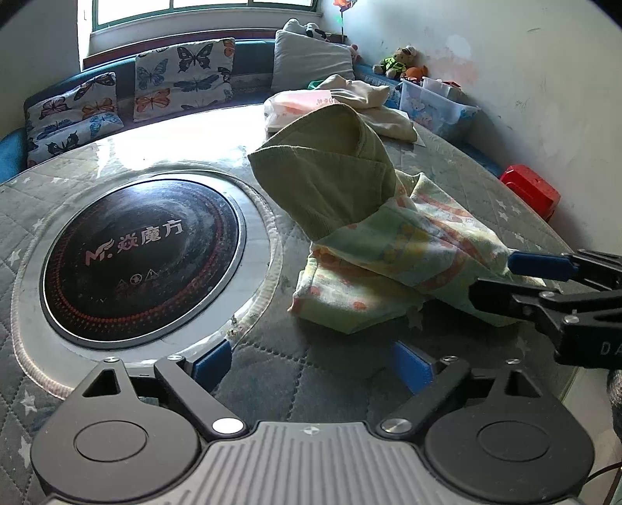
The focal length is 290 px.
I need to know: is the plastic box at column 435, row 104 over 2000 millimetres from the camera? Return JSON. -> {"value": false}
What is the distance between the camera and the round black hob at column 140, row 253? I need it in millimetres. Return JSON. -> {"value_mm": 242}
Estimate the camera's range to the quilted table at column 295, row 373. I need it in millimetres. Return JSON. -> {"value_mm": 188}
